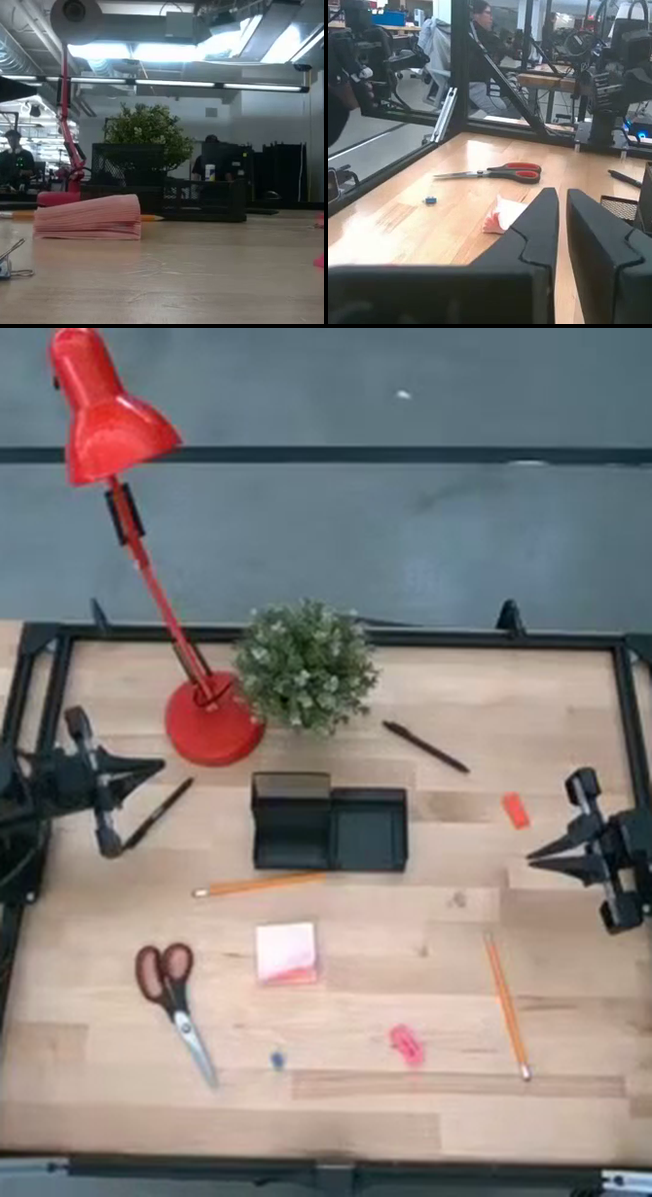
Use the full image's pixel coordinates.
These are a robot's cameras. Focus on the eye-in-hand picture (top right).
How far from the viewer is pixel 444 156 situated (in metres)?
0.661

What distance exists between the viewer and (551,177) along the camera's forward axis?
57.7 centimetres

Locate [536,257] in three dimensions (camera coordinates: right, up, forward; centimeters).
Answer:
(1.0, -1.9, 6.2)

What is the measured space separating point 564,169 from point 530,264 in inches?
22.54

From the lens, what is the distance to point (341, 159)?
2.744 meters

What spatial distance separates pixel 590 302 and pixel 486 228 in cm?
33.7

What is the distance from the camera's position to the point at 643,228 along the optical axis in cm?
36.6

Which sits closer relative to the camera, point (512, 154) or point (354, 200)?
point (354, 200)

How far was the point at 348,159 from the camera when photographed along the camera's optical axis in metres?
2.737

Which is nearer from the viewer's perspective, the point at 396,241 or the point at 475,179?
the point at 396,241

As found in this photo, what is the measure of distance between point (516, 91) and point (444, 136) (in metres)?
0.199

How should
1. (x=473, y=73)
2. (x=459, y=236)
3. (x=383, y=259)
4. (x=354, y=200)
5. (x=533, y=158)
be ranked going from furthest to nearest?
(x=473, y=73) → (x=533, y=158) → (x=354, y=200) → (x=459, y=236) → (x=383, y=259)

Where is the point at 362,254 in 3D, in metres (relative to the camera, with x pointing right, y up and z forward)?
(-0.139, -0.103, 0.370)

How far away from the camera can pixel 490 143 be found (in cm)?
74.7

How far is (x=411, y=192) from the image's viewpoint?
1.658ft

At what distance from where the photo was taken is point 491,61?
0.752m

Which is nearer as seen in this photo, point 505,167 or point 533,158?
point 505,167

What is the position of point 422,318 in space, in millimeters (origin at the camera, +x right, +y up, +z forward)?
(-7, -17, 35)

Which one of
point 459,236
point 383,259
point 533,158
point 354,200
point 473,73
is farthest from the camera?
point 473,73

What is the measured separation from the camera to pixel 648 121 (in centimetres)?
251.6

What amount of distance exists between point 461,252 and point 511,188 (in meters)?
0.184

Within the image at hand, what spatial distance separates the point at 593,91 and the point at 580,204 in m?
0.512

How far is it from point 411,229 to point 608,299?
1.237 feet
